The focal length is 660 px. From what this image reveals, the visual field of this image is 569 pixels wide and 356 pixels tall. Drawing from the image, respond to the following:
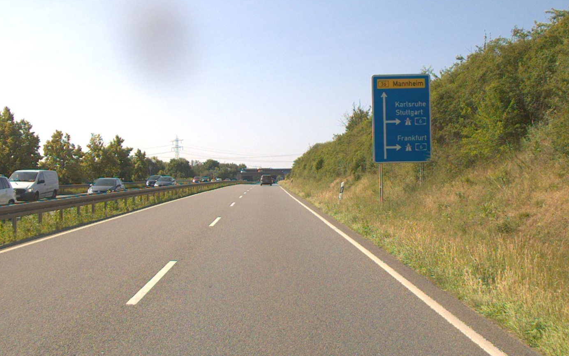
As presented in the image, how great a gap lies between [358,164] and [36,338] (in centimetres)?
4215

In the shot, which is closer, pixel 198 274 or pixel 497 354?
pixel 497 354

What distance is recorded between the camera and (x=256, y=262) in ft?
37.4

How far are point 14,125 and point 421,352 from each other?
5622cm

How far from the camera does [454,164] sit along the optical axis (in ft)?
83.2

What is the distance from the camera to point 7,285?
9.05 meters

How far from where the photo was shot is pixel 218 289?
8.89 meters

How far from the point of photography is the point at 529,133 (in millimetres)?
21683

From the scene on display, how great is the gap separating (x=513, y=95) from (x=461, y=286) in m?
15.0

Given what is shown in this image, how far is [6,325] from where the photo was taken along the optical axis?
660 cm

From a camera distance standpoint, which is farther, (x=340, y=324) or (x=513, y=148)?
(x=513, y=148)

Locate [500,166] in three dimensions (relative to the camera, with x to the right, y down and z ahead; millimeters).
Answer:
(7059, -374, 21770)

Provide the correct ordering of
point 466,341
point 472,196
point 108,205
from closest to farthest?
1. point 466,341
2. point 472,196
3. point 108,205

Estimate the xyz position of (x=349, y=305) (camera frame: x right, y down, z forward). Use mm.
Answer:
(757, 1408, 7732)

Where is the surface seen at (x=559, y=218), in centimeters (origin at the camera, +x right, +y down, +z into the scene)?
(574, 80, 1391)

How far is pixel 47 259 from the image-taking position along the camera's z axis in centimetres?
1175

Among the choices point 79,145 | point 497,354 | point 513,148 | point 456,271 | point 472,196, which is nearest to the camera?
point 497,354

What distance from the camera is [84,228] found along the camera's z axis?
18560 mm

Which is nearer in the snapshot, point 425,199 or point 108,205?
point 425,199

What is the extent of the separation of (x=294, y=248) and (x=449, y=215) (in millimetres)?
8202

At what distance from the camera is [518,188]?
17.6 metres

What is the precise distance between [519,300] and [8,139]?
5421 centimetres

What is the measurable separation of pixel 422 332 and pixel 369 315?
88 cm
